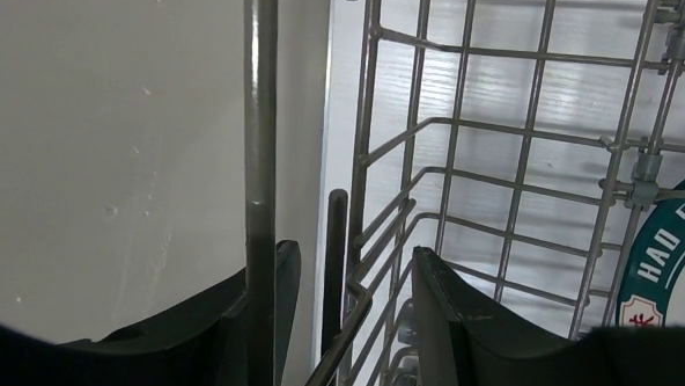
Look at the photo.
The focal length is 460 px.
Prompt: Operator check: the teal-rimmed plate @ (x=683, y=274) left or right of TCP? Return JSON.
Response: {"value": "right"}

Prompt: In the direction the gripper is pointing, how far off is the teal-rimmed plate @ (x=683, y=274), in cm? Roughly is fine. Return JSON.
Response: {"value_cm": 4}

